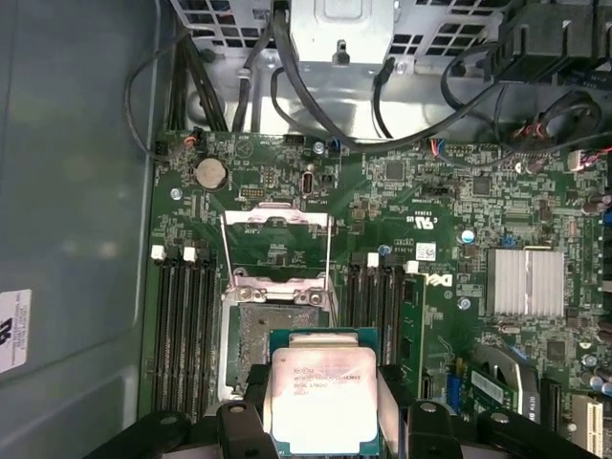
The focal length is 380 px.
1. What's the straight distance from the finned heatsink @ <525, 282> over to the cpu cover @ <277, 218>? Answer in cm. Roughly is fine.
It's about 16 cm.
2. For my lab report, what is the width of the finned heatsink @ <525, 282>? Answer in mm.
I'd say 46 mm.
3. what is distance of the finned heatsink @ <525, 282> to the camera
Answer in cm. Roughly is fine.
Estimated at 24 cm.
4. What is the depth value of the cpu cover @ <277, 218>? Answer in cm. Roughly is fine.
Depth: 25 cm.
